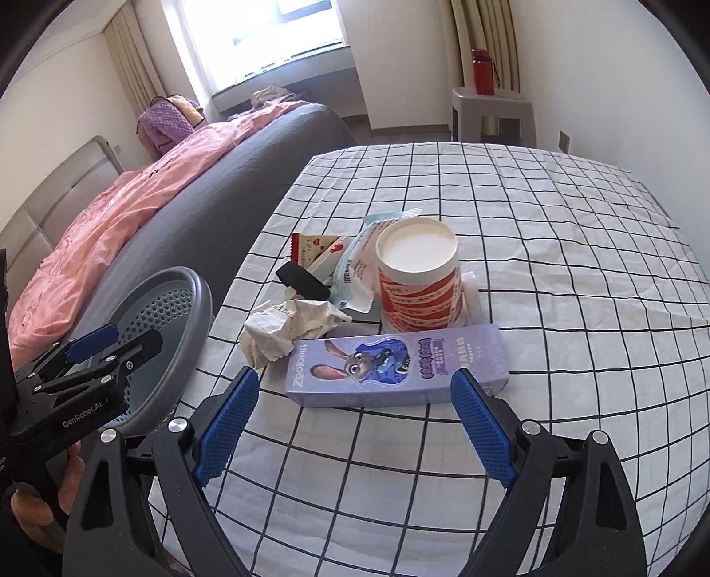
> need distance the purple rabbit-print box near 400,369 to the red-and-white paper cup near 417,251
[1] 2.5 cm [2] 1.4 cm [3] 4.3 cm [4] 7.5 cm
[4] 7.5 cm
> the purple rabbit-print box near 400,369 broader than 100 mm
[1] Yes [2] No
[2] No
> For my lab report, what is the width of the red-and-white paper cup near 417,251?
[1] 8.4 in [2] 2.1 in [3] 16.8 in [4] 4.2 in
[2] 2.1 in
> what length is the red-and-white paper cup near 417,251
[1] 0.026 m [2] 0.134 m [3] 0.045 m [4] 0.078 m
[4] 0.078 m
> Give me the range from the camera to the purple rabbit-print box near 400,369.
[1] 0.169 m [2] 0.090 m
[1] 0.169 m
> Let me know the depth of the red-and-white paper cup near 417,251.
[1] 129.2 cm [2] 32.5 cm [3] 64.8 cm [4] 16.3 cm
[4] 16.3 cm
